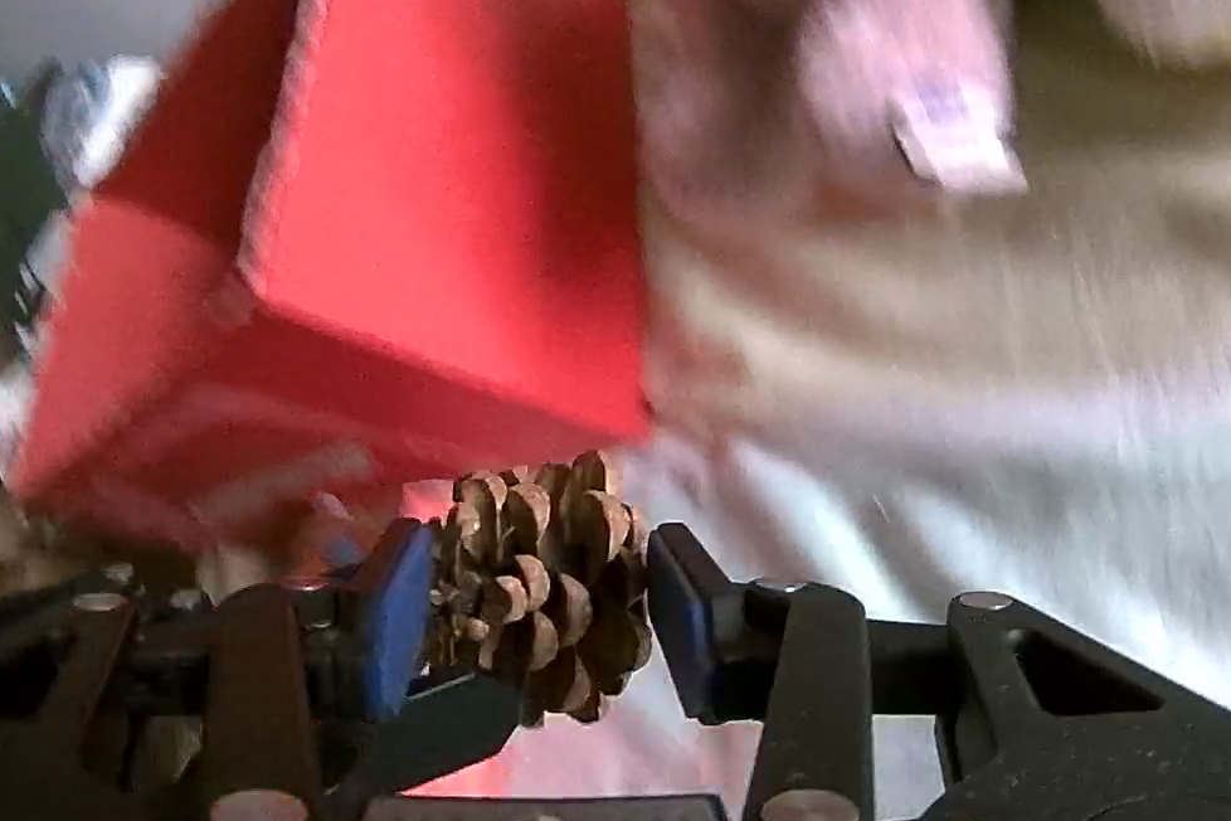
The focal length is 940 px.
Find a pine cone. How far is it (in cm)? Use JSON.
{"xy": [539, 594], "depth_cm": 12.9}
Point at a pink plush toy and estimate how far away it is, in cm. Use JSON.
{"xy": [818, 9], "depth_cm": 16.1}
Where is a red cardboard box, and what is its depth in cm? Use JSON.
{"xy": [356, 265], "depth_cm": 22.6}
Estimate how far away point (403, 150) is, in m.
0.25
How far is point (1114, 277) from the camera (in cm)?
17.9
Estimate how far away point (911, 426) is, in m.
0.21
